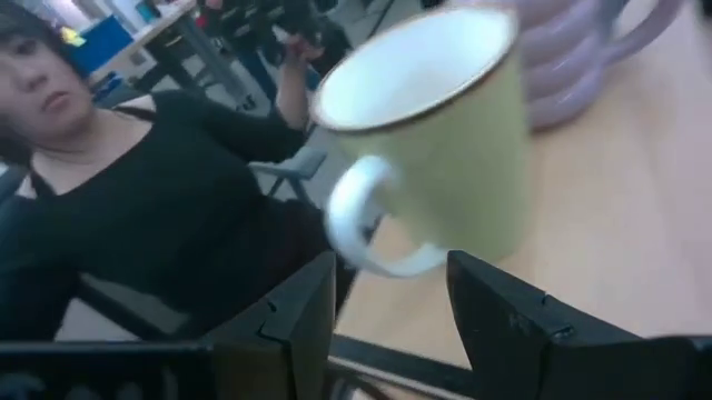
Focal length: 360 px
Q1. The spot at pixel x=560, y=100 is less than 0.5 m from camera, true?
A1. Yep.

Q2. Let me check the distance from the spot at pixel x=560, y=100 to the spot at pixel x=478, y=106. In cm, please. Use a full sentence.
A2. The distance from the spot at pixel x=560, y=100 to the spot at pixel x=478, y=106 is 13.7 cm.

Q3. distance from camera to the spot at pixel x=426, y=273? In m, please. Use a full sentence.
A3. Seen from the camera, the spot at pixel x=426, y=273 lies at a depth of 0.222 m.

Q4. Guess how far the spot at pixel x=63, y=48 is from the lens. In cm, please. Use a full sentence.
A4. The z-distance from the camera to the spot at pixel x=63, y=48 is 60.8 cm.

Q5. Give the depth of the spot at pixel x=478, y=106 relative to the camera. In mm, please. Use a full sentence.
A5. Along the camera's viewing axis, the spot at pixel x=478, y=106 is 141 mm out.

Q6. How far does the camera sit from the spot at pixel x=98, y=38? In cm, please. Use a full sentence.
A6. From where the picture was taken, the spot at pixel x=98, y=38 is about 220.7 cm away.

